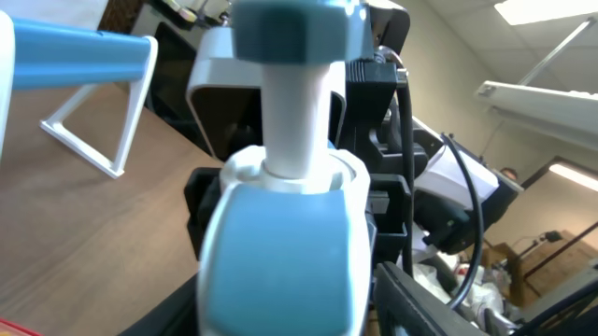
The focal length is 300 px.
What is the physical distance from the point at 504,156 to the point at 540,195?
698 mm

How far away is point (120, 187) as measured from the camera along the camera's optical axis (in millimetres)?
615

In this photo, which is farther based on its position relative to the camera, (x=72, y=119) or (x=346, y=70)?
(x=72, y=119)

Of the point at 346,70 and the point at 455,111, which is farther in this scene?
the point at 455,111

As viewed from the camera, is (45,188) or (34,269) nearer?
(34,269)

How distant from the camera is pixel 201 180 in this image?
0.139 metres

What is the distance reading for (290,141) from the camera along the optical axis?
6.7 cm

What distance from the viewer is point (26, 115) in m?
0.589

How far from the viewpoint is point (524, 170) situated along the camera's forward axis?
3.661 metres

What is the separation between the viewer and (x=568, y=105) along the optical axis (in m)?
1.650

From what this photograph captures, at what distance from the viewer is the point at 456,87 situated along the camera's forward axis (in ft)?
11.459

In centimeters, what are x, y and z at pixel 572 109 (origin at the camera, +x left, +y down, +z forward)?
(-152.1, -33.0, 163.6)

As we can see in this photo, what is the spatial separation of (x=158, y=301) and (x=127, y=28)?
3.166 ft

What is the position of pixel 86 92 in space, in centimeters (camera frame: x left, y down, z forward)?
(39.1, -14.5, 56.8)

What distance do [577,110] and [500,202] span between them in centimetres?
183.6

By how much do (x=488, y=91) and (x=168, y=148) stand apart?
91.45 inches

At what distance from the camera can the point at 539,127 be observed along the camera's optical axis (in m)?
1.913
